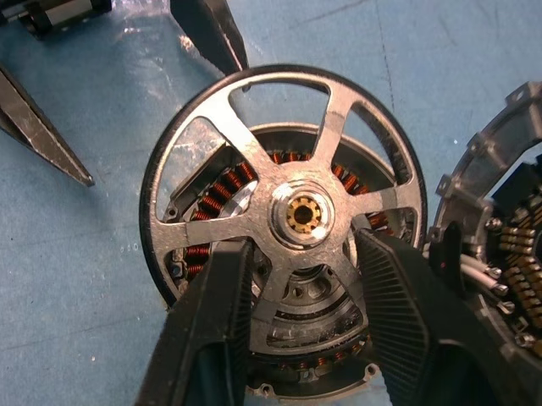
Tell me if the point at x=122, y=148 is nearer to the camera than 10 in. True or false?
True.
Not the pixel distance, the real one: how far is the point at x=122, y=148 from the point at x=451, y=30, in inches?
8.3 in.
How far is the point at x=202, y=299 away from the point at x=270, y=363, in inches?
1.8 in.
Where along the depth axis is the point at x=202, y=299, counting from the camera, in inches?
2.6 in.
Distance from the point at x=475, y=68 to the point at x=183, y=231, in inches?
8.4 in.
What's the depth to the point at x=495, y=303, in inches?
3.7 in.
am i right that the point at x=183, y=231 is further from camera than the point at x=451, y=30
True or false?
False.
